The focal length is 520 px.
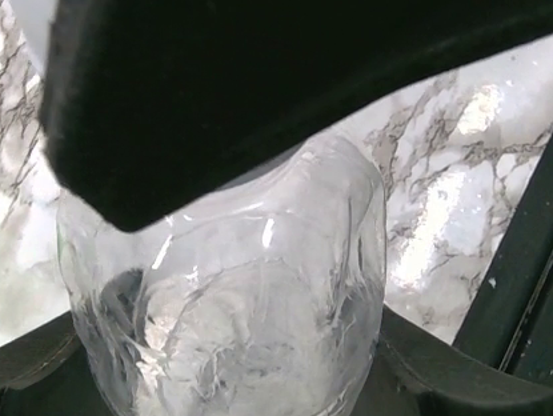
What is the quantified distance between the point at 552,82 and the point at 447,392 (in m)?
0.33

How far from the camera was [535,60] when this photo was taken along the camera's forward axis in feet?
1.10

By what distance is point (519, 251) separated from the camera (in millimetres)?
317

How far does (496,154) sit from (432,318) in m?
0.11

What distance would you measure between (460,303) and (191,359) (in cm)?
26.7

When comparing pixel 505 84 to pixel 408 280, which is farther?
pixel 505 84

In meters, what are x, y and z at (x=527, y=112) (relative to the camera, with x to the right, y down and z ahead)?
(0.156, -0.059, 0.329)

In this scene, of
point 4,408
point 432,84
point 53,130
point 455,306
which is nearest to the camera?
point 53,130

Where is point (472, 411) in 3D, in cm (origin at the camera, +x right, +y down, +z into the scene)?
(1.8, 1.9, 4.8)

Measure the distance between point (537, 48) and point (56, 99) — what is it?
36.2 cm

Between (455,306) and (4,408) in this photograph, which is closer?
(4,408)

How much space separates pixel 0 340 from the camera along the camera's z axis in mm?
293

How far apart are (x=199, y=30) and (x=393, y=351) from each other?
0.07m

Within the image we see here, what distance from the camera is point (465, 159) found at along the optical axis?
323 millimetres

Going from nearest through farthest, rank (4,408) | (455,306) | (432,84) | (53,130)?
(53,130), (4,408), (455,306), (432,84)

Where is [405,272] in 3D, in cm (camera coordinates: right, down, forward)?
(7.6, 3.8, 31.0)

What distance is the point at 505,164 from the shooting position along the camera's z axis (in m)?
0.32

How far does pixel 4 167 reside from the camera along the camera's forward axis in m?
0.31

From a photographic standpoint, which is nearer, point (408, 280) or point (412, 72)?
point (412, 72)

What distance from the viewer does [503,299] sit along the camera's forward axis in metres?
0.31

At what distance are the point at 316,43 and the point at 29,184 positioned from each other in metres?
0.31

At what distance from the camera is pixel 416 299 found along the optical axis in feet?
1.01

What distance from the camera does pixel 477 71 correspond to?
0.33m
